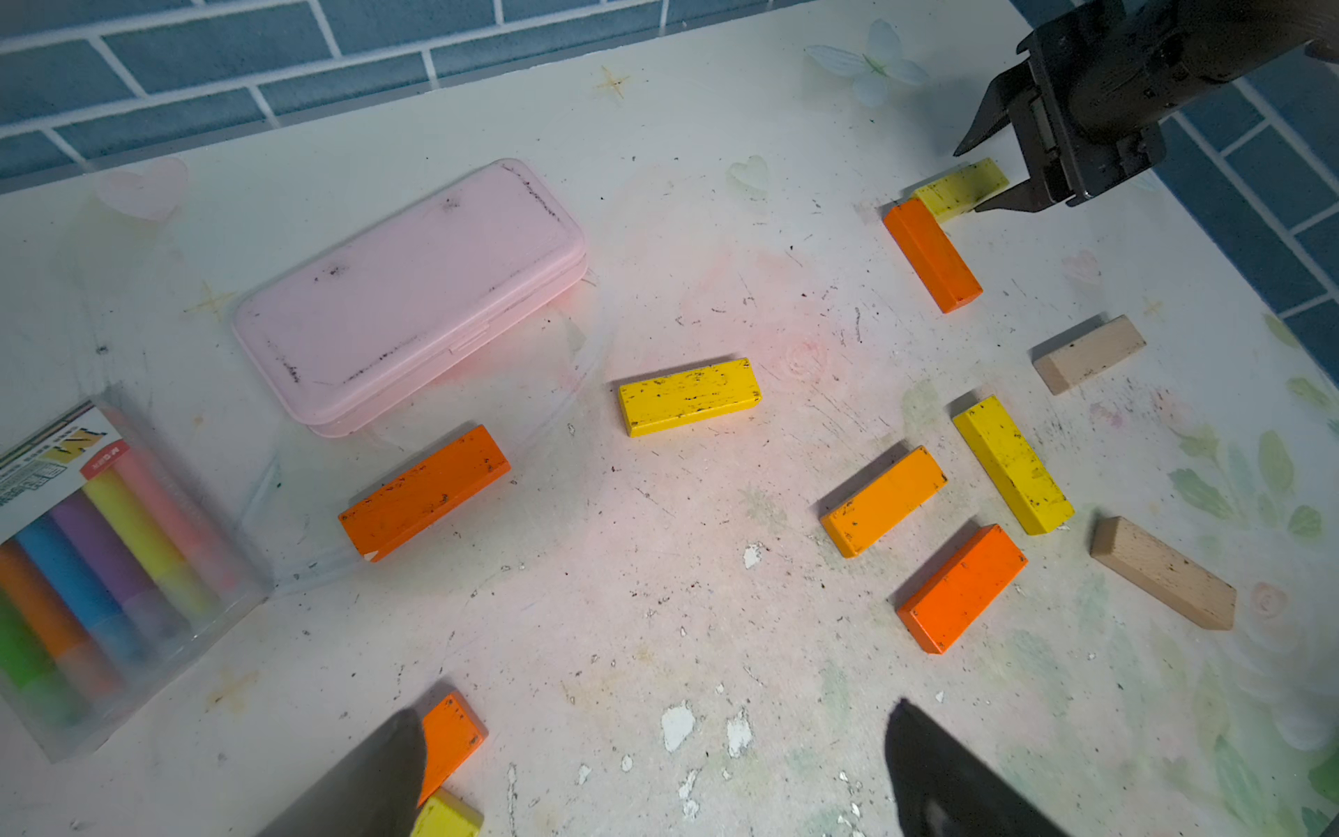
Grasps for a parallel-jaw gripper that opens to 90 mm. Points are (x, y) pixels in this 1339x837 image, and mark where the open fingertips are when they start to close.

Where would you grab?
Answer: [[409, 455], [455, 532]]

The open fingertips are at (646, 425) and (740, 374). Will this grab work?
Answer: No

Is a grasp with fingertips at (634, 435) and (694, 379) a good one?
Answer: No

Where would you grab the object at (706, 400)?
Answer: [[677, 363], [699, 439]]

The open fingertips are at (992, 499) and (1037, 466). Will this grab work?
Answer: Yes

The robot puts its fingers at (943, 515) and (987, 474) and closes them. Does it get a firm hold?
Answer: No

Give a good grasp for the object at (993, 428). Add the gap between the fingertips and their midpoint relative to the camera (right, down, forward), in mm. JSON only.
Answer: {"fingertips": [[961, 488], [1044, 446]], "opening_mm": 78, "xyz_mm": [244, 14, 327]}

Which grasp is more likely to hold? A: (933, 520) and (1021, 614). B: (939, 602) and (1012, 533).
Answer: A

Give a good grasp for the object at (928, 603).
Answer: [[931, 548], [987, 623]]

